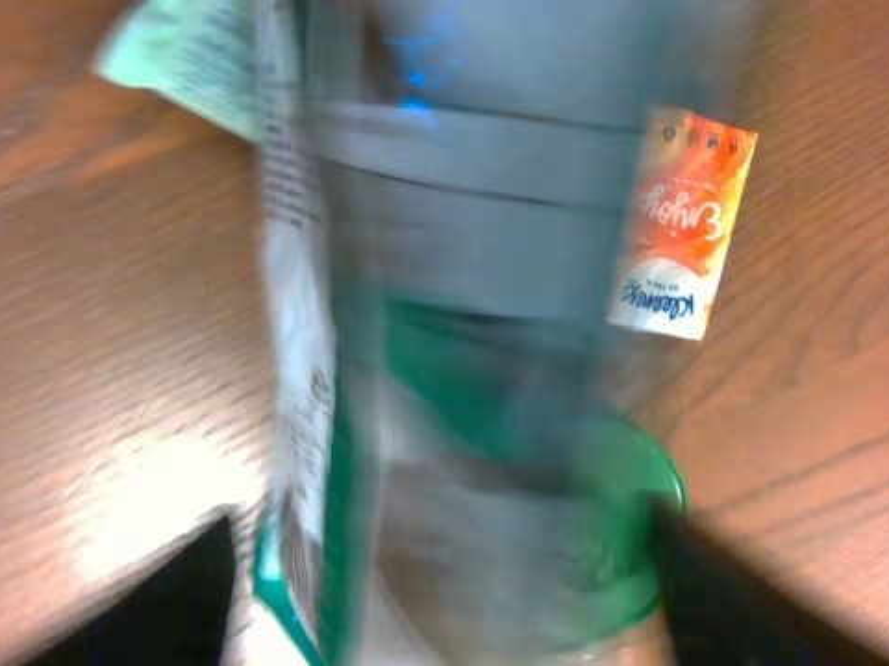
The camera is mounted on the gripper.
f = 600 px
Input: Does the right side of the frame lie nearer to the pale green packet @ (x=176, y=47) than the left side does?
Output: No
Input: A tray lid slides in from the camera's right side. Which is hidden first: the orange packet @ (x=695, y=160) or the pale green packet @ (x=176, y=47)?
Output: The orange packet
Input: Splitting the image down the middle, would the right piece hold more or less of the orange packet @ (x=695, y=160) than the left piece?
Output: More
